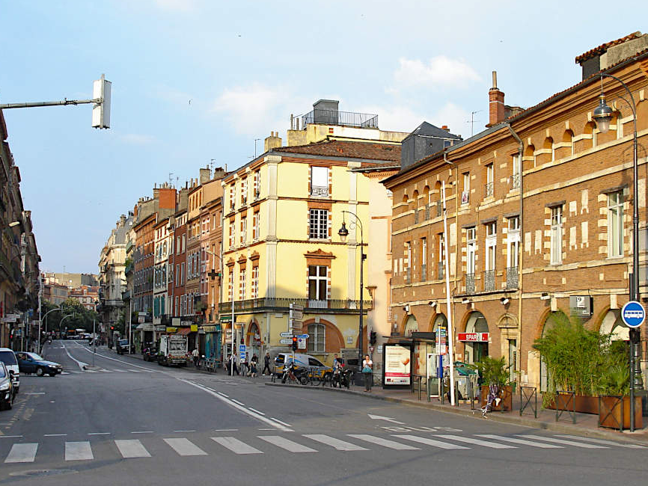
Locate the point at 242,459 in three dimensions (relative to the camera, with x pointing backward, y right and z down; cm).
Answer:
(-1609, -145, 384)

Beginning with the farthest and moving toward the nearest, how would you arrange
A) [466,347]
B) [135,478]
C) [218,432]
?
[466,347], [218,432], [135,478]

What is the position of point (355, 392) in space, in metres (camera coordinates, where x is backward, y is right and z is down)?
(-42.30, 1.48, 6.98)

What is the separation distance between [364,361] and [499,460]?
94.6ft

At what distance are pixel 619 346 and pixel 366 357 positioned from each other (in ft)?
66.4

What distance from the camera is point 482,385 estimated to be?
30.4 metres

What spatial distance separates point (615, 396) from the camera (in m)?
23.1

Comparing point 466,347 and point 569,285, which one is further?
point 466,347

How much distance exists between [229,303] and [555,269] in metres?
43.6

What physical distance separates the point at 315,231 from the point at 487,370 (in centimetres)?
3848

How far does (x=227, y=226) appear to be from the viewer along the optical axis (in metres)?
77.5

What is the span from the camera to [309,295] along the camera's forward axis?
66476mm

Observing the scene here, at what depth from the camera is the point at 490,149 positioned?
128 ft

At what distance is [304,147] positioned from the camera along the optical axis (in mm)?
68005

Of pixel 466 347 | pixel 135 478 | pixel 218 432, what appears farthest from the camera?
pixel 466 347

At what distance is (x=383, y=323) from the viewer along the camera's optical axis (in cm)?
5824

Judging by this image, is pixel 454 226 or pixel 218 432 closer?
pixel 218 432

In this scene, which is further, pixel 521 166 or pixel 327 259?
pixel 327 259

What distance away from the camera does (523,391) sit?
112 ft

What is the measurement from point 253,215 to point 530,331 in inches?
1487

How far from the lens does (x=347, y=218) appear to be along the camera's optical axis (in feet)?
222

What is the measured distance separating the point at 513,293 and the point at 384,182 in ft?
52.6

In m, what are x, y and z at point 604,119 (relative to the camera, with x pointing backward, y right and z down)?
(-24.00, 7.32, -3.23)
